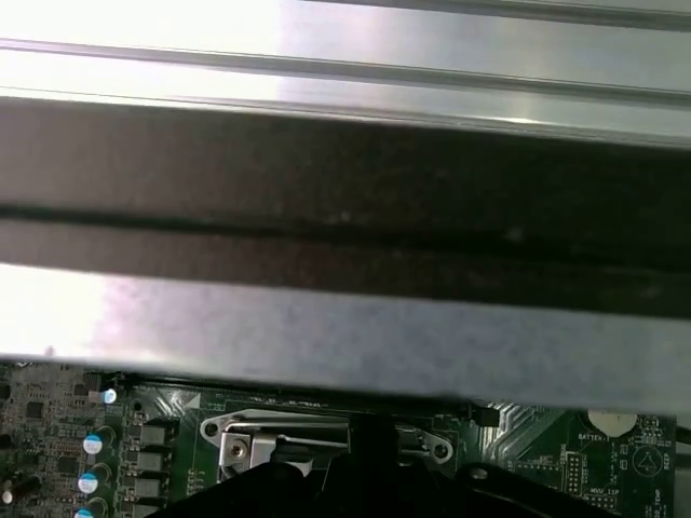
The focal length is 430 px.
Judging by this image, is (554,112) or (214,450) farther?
(554,112)

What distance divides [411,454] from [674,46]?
8.98 inches

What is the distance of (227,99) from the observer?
0.208 m

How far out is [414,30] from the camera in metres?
0.207

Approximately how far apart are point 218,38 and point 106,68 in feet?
0.189

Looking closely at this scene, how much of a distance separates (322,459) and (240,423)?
1.41 inches

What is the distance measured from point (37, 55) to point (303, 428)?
0.722 feet

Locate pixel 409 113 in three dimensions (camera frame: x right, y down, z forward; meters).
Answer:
(0.032, -0.073, 0.207)

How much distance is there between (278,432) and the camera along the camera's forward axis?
0.171 meters

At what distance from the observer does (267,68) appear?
0.208 meters

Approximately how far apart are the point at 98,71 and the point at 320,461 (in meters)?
0.209

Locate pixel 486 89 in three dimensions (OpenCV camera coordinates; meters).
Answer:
(0.069, -0.085, 0.207)

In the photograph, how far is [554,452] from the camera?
174 mm

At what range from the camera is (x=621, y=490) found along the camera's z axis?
6.79 inches

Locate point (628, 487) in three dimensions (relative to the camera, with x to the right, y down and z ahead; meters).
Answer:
(0.116, 0.091, 0.173)

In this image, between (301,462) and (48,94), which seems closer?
(301,462)

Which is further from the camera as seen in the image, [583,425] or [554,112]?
[554,112]

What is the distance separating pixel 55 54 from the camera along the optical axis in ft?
0.686

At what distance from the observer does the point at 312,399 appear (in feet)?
0.575

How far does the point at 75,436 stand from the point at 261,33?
0.200 metres

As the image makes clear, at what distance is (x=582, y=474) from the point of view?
0.173 m
